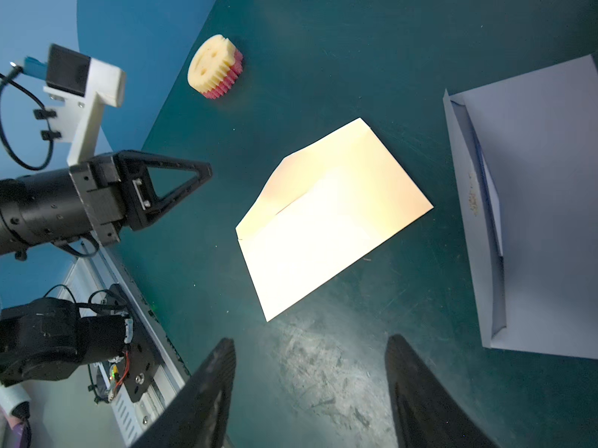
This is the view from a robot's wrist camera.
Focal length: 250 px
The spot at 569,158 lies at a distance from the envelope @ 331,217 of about 20.7 centimeters.
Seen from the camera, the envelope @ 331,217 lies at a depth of 29.3 centimeters.
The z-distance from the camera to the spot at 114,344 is 39.5 centimeters.
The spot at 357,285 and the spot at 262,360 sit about 14.1 centimeters from each other.
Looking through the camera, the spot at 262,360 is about 30.1 centimeters away.
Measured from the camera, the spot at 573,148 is 19.7 centimeters away.
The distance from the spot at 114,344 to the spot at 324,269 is 35.2 centimeters.
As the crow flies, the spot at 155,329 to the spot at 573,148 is 54.0 centimeters.
